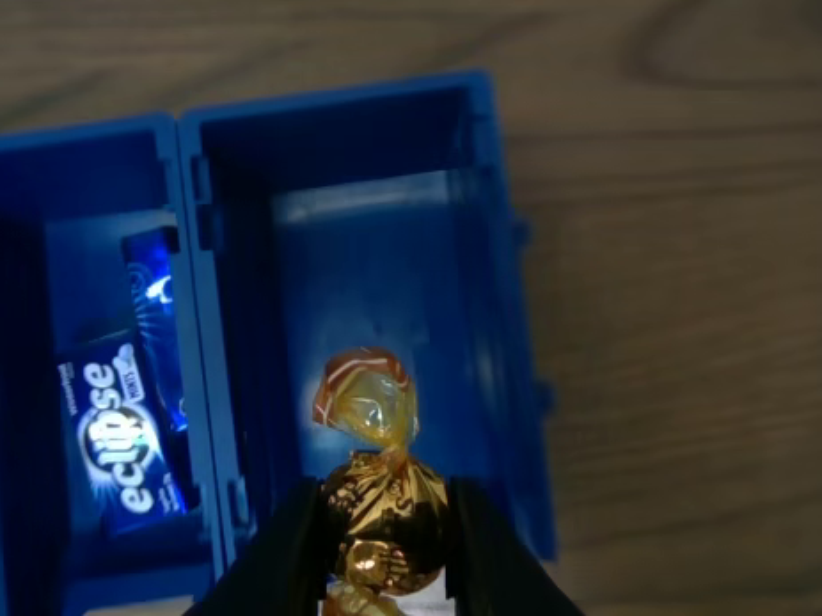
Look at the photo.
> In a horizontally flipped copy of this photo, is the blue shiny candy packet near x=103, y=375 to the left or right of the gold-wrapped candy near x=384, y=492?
Right.
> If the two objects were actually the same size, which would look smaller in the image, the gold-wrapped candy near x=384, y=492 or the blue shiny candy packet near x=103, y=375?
The blue shiny candy packet.
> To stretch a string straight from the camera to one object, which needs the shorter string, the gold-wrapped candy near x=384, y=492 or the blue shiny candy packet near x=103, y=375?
The gold-wrapped candy.
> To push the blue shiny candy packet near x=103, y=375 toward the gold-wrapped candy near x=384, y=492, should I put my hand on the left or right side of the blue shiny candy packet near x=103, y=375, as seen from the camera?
Left.
